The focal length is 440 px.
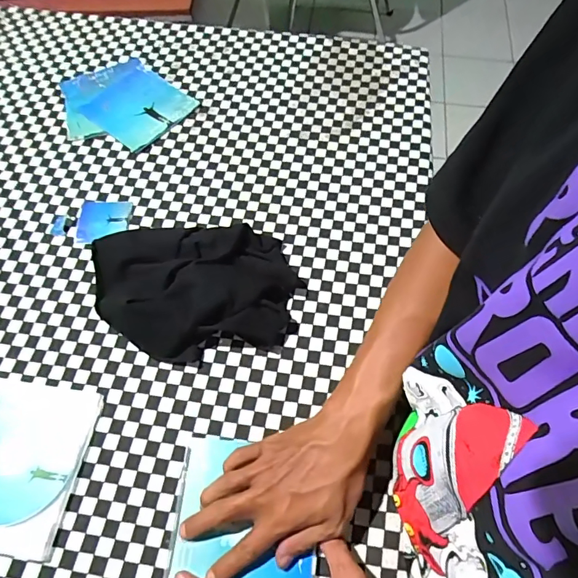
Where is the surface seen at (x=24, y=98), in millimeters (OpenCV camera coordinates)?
(-401, -288, 670)

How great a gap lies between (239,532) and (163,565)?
69 mm

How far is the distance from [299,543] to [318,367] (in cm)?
16.1

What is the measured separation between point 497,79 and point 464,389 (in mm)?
2325

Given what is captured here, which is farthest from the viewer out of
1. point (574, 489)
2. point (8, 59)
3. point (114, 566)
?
point (8, 59)

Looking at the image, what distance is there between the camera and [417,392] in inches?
12.55

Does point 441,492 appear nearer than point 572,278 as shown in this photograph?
No

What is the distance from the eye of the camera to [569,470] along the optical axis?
17.3cm

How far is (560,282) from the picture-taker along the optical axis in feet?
0.572

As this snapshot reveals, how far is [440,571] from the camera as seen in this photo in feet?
0.904

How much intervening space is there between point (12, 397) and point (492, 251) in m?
0.461

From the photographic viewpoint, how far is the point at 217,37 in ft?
2.364

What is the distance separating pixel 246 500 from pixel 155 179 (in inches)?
16.25

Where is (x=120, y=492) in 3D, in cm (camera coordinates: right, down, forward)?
(-15.6, 18.7, 40.8)

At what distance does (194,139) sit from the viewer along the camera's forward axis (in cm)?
62.0

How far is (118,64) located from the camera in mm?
701

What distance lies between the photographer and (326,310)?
487 millimetres

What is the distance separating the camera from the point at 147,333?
46.2cm

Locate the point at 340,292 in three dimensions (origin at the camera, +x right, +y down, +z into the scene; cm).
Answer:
(5.8, 0.5, 50.0)

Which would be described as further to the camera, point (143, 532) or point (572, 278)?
point (143, 532)

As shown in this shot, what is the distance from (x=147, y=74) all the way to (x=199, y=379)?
1.609 feet

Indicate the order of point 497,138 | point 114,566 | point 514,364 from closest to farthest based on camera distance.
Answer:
point 514,364 → point 497,138 → point 114,566
